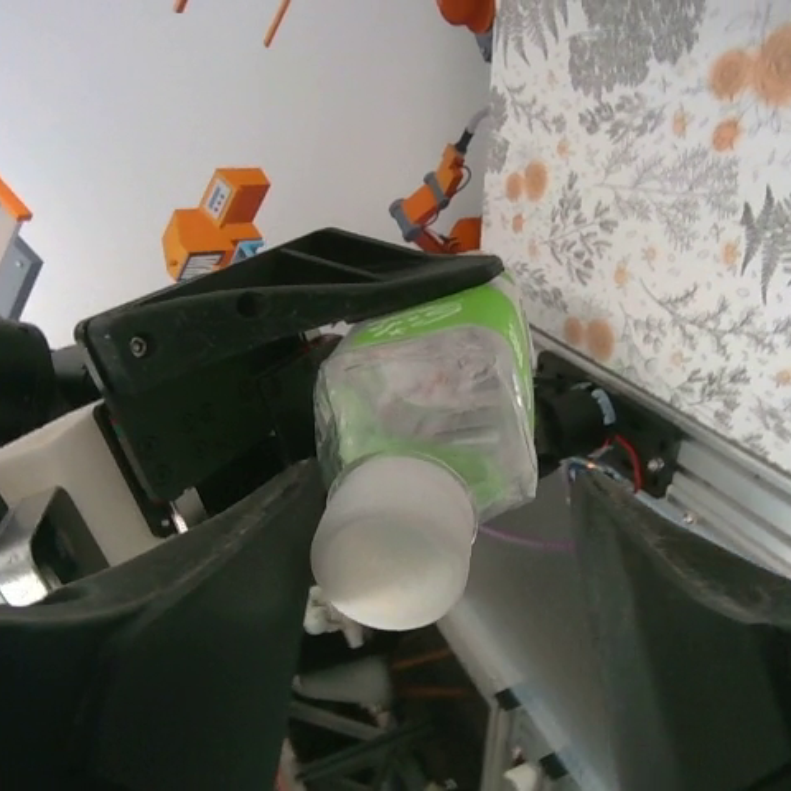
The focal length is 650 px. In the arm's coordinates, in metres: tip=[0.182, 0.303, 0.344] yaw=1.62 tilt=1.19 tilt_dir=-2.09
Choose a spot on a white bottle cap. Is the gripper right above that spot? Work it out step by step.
White bottle cap: at (394, 549)
Going straight down, the gripper lands at: (480, 468)
Offset right in the picture ≈ 0.022 m (measured in the arm's xy plane; from this camera angle, the point appears left of the landing spot)
Offset up in the picture ≈ -0.002 m
Picture right, in the arm's axes = (cos(yaw), sin(yaw)) = (cos(1.62), sin(1.62)) = (-0.049, 0.999)
Picture up, in the arm's axes = (-sin(yaw), cos(yaw)) = (-0.999, -0.049)
Move = offset right · picture right + offset up · picture up = 0.022 · (-0.049, 0.999) + (-0.002) · (-0.999, -0.049) = (0.001, 0.022) m
Goal = tip + move = (0.182, 0.303) + (0.001, 0.022) = (0.183, 0.325) m
Length of the move = √(0.001² + 0.022²) = 0.022 m
Lined up (within 0.02 m)? 0.022 ≥ 0.02, so no
